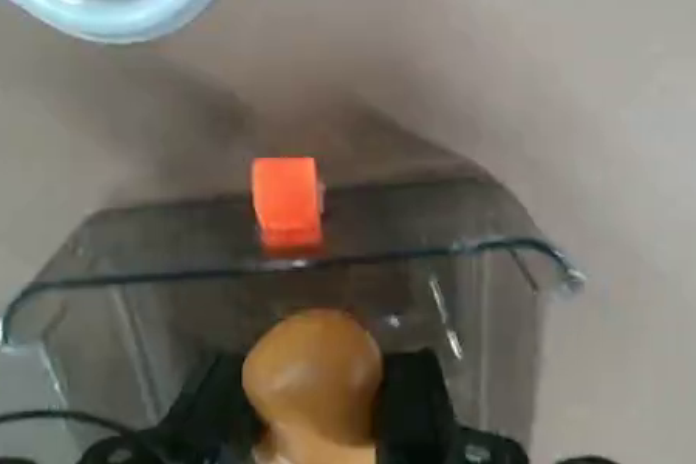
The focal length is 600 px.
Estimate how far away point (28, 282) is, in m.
0.181
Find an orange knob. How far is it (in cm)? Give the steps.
Location: (285, 200)
Edge pixels: (286, 158), (290, 253)
Span in the image = √((290 − 286)² + (253 − 158)²) = 95 px
True span ≈ 2.3 cm
Distance from the camera = focal length × true span / span in the image = 600 × 2.3 / 95 = 14.5 cm
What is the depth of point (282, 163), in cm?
13.8
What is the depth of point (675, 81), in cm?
16.4
